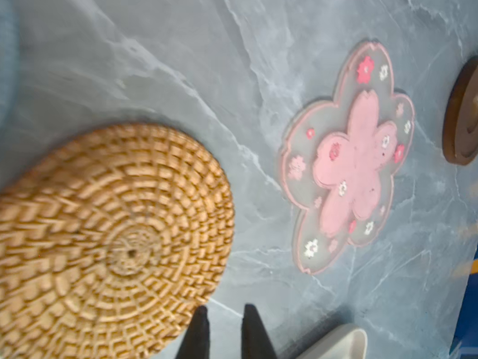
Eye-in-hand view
### Relative to the TCP, is the pink flower coaster at (350, 134) off to the right?
Yes

### Lateral offset direction of the woven straw coaster at (102, 251) relative to the TCP: left or right?
I'm going with left.

### If the hand keeps moving straight where it points, how far until the fingertips are level with the pink flower coaster at (350, 134)? (Unit: centimetres) Roughly is fine.
Close to 13 centimeters.

### please estimate depth for the woven straw coaster at (102, 251)
(Unit: centimetres) Roughly is fine.
12 centimeters or so.

